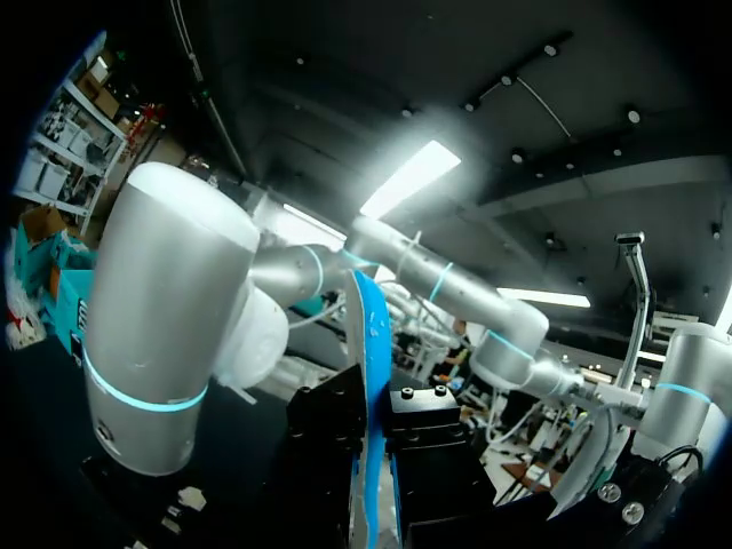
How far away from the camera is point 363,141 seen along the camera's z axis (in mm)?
2258

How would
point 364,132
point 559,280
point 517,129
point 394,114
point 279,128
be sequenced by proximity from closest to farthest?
point 517,129, point 394,114, point 364,132, point 279,128, point 559,280

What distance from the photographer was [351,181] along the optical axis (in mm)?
3052

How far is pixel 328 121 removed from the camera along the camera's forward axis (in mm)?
2131

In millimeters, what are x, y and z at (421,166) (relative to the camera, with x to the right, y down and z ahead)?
(362, -844, 1620)

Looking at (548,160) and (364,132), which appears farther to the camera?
(364,132)

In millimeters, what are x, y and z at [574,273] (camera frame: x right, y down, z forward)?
(2751, -95, 2439)

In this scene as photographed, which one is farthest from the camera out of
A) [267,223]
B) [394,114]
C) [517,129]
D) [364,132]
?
[267,223]

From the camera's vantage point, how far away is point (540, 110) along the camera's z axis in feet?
3.448

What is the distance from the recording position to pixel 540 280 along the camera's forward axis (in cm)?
303.5

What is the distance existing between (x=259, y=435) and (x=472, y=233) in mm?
3152

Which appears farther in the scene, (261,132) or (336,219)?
(336,219)

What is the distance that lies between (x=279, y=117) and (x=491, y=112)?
7.545 feet

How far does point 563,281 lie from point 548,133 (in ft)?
7.978

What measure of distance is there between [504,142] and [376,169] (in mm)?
1520

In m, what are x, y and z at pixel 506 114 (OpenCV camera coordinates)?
(0.985, -1.223, 1.265)

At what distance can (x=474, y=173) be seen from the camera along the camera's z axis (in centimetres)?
202.5

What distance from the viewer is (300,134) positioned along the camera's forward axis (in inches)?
96.79

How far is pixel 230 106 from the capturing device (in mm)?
2191

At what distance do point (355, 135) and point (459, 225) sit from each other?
1726 mm

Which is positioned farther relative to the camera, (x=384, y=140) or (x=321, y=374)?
(x=384, y=140)

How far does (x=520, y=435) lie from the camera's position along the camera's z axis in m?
2.499

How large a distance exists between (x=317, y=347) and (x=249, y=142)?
126.11 inches
